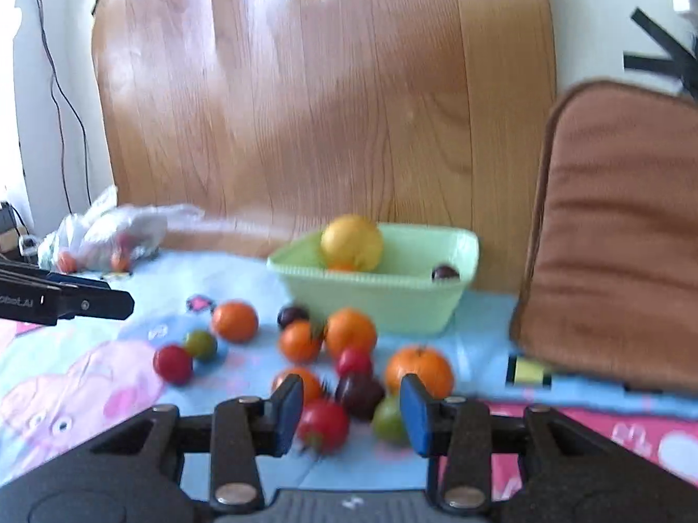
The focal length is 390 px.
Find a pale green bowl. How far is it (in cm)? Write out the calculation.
Pixel: (375, 296)
Edge pixels: (274, 273), (472, 282)
Size in pixels = sqrt((472 - 274)^2 + (282 - 273)^2) = 198 px
Actual size: about 15.0 cm
Distance = focal length * actual size / size in pixels = 390 * 15.0 / 198 = 29.5 cm
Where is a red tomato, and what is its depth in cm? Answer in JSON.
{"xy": [323, 426], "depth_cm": 18.6}
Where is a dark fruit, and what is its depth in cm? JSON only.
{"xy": [360, 395], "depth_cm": 21.0}
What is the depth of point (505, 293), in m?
0.38
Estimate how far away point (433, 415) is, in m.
0.09
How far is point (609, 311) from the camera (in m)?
0.29
